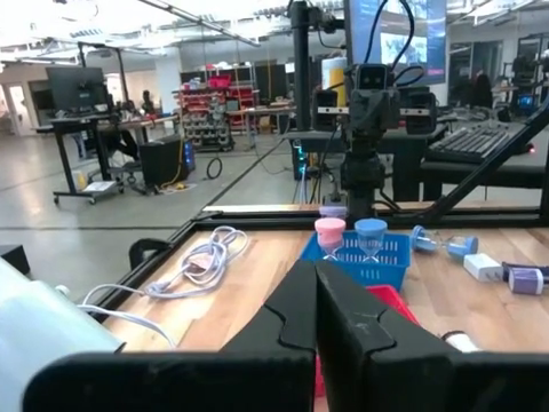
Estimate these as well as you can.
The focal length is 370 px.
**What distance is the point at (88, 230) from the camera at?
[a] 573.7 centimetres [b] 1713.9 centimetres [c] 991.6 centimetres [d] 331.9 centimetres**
[d] 331.9 centimetres

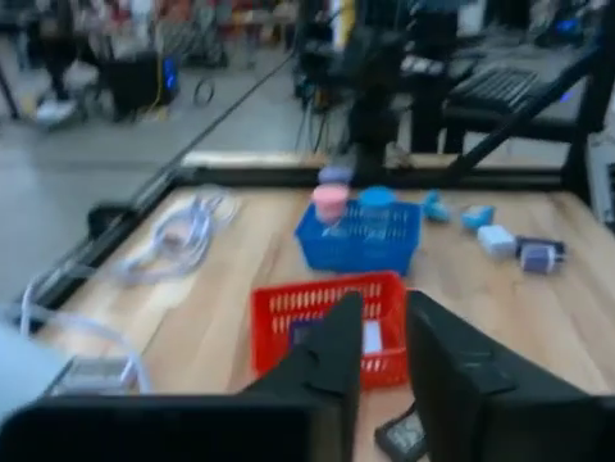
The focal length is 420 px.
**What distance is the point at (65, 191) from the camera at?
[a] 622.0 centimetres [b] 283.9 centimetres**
[b] 283.9 centimetres

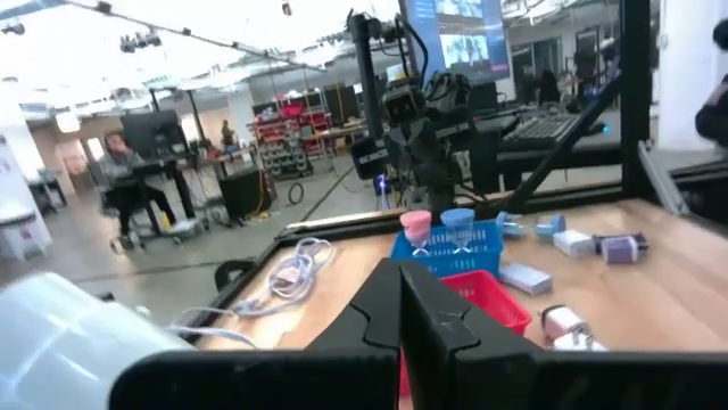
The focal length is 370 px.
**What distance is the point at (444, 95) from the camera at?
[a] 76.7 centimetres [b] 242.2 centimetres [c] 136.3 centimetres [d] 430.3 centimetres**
[a] 76.7 centimetres

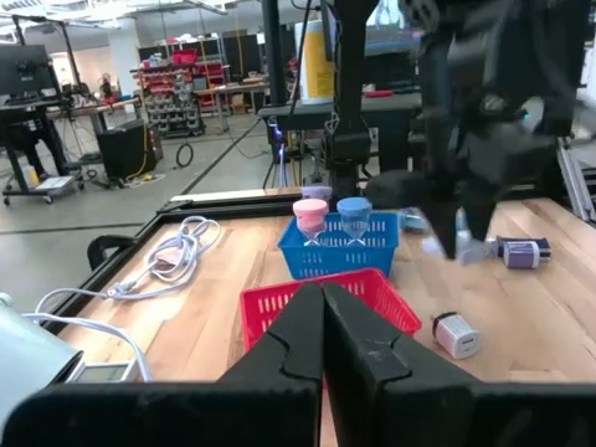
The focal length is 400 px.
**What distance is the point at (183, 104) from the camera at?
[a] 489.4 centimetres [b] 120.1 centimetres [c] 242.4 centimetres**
[a] 489.4 centimetres

